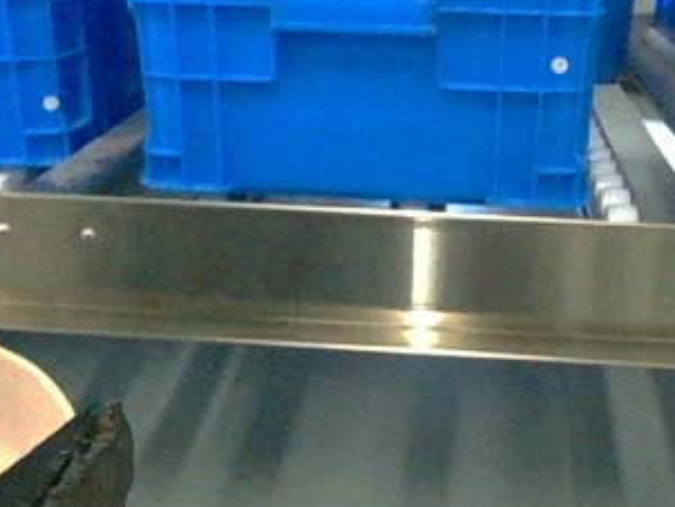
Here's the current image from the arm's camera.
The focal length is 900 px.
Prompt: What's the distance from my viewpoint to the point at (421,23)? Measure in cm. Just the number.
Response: 55.2

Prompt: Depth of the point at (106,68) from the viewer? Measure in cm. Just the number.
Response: 74.1

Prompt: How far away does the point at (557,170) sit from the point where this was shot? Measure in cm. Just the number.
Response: 59.1

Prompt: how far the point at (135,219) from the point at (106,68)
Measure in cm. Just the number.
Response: 21.0

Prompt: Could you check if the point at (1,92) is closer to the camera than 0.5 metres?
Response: No

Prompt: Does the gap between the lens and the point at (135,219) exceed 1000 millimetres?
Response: No

